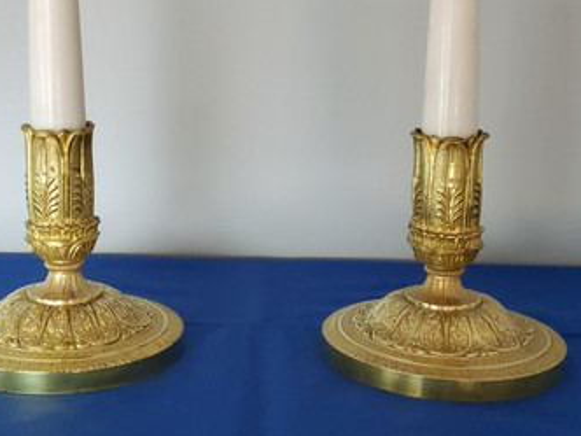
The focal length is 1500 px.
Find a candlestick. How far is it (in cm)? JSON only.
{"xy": [448, 172], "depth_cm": 77.6}
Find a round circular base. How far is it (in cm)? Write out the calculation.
Position in the image: (445, 366)
Edge pixels: (328, 354), (560, 373)
Apparent size = sqrt((560 - 328)**2 + (373 - 354)**2) = 233 px
Physical size ~ 11.8 cm
Depth = focal length * physical size / apparent size = 1500 * 11.8 / 233 = 76.0 cm
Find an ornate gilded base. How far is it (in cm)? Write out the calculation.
Position in the image: (443, 347)
Edge pixels: (322, 333), (564, 358)
Apparent size = sqrt((564 - 322)**2 + (358 - 333)**2) = 243 px
Physical size ~ 12.6 cm
Depth = focal length * physical size / apparent size = 1500 * 12.6 / 243 = 77.8 cm
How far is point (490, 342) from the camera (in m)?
0.78
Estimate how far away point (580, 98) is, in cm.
96.7
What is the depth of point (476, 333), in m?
0.78
